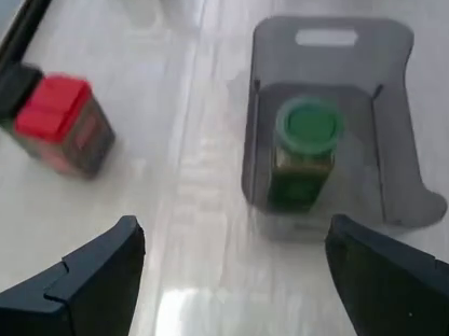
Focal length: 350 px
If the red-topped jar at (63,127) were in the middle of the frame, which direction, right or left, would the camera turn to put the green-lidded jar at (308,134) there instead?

Right.

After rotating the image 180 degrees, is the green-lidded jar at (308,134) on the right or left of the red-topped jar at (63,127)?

Left.

